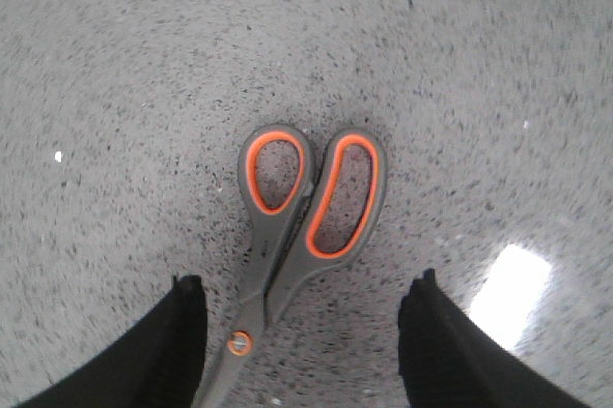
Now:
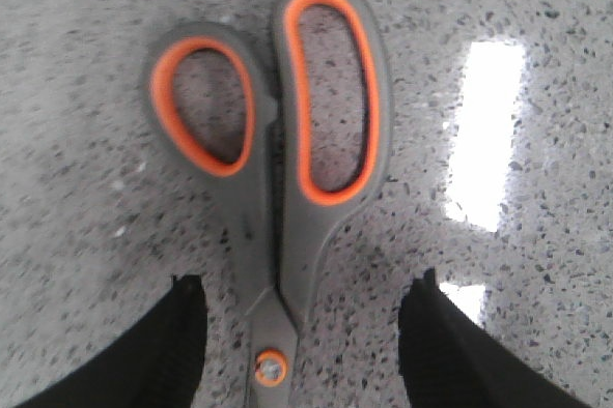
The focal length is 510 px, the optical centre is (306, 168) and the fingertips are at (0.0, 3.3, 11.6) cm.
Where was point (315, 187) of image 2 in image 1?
[313, 245]
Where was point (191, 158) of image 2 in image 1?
[250, 197]
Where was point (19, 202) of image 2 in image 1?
[140, 178]
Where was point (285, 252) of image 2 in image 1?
[280, 275]
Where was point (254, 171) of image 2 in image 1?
[283, 219]
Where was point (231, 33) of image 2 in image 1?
[305, 139]
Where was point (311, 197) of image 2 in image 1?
[309, 248]
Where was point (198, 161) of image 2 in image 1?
[254, 199]
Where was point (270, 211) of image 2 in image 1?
[281, 247]
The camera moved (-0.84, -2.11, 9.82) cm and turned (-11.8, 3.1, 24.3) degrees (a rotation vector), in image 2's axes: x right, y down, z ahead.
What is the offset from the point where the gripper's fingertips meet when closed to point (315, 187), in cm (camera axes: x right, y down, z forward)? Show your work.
Match in image 1: (313, 245)
Lens distortion: small
With the camera's turn undone = (313, 245) rotated by (11.8, -3.1, -24.3) degrees = (295, 139)
Disparity in y = 139 - 187 = -48 px
Pixels from centre = 139 - 168 = -29 px
Depth = (focal length · move down - pixels from centre · move ahead) / disparity = (510 · (-2.11) - (-29) · 9.82) / (-48) = (-1076.1 - (-284.78)) / (-48) = -791.32 / (-48) = 16.5 cm
Right of the camera = (x - centre x) · depth / focal length = (315 - 306) · 16.5 / 510 = 0.3 cm
Down from the camera = (y - centre y) · depth / focal length = (187 - 168) · 16.5 / 510 = 0.6 cm
Offset = (right, down, depth) - fingertips = (0.3, 0.6, 16.5) - (0.0, 3.3, 11.6) = (0.3, -2.7, 4.9) cm
Between the fingers? no
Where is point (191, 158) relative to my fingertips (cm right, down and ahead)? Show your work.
Match in image 1: (250, 197)
Lens distortion: small
With the camera's turn undone = (250, 197) rotated by (11.8, -3.1, -24.3) degrees = (217, 121)
Disparity in y = 121 - 158 = -37 px
Pixels from centre = 121 - 168 = -47 px
Depth = (focal length · move down - pixels from centre · move ahead) / disparity = (510 · (-2.11) - (-47) · 9.82) / (-37) = (-1076.1 - (-461.54)) / (-37) = -614.56 / (-37) = 16.6 cm
Right of the camera = (x - centre x) · depth / focal length = (191 - 306) · 16.6 / 510 = -3.7 cm
Down from the camera = (y - centre y) · depth / focal length = (158 - 168) · 16.6 / 510 = -0.3 cm
Offset = (right, down, depth) - fingertips = (-3.7, -0.3, 16.6) - (0.0, 3.3, 11.6) = (-3.7, -3.6, 5.0) cm
Between the fingers? no
